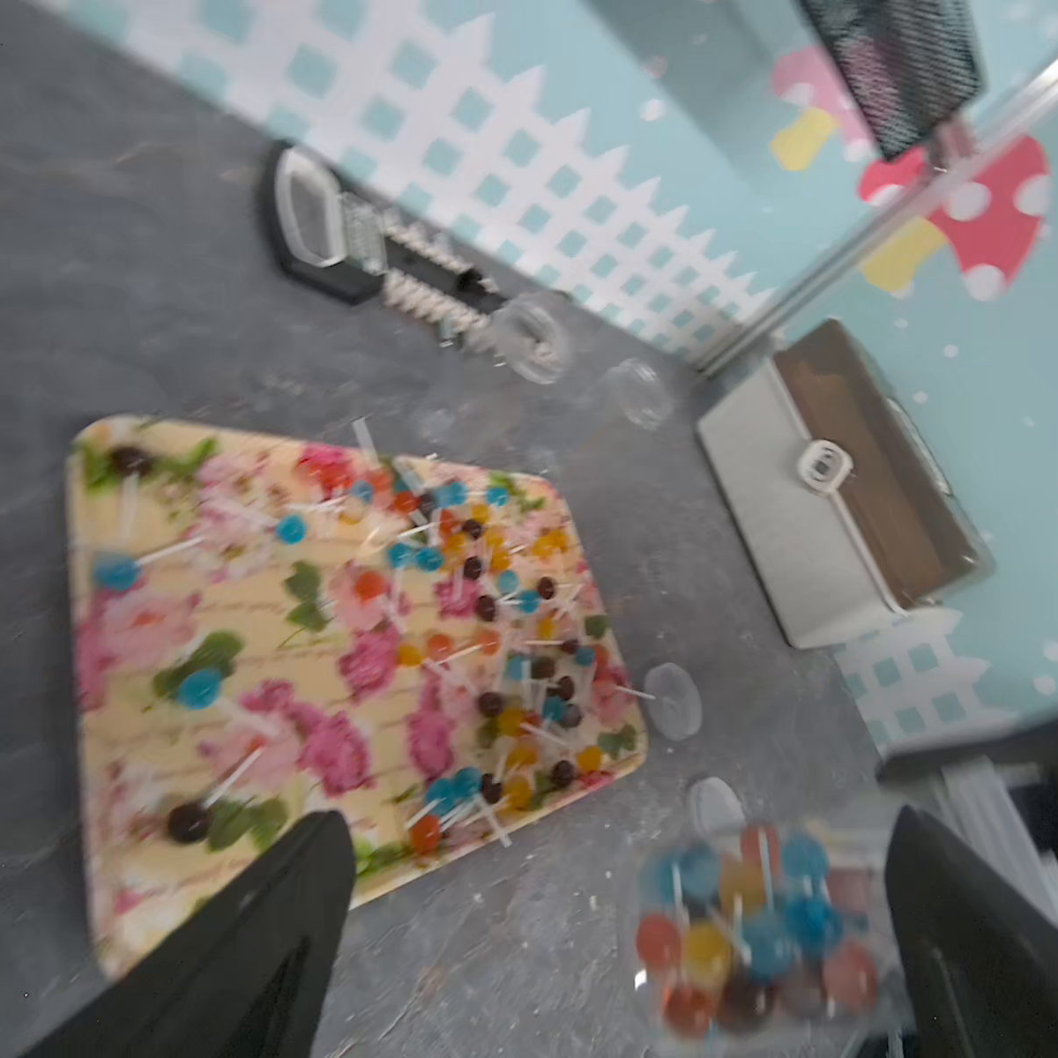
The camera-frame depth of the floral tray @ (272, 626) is 272 mm.
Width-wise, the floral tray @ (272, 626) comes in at 292 mm.
